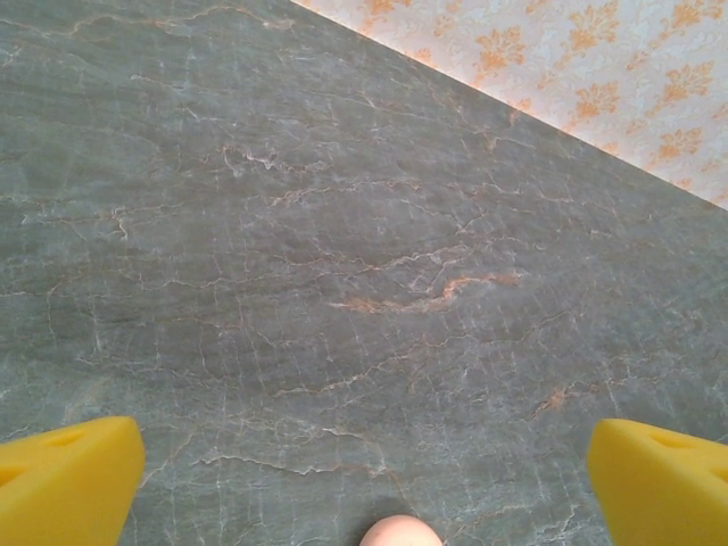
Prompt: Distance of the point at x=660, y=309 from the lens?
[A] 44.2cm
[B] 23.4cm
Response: [A]

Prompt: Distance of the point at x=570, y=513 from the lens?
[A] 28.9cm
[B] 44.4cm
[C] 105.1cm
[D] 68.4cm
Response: [A]

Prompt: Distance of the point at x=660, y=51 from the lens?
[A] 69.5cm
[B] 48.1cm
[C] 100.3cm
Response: [B]

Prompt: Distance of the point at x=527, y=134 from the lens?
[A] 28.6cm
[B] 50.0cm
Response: [B]

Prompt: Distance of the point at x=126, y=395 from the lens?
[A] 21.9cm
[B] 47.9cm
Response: [A]

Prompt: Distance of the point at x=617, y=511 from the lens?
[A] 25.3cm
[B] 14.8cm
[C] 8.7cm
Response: [C]

